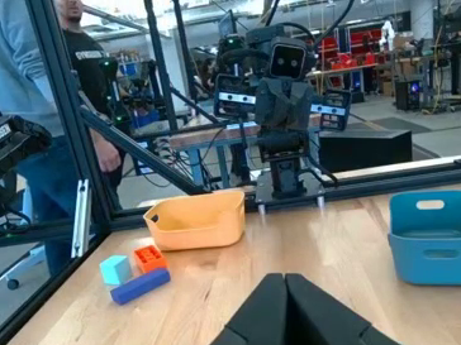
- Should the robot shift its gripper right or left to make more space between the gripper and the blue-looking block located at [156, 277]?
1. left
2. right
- 2. right
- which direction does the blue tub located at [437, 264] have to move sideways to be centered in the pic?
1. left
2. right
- 1. left
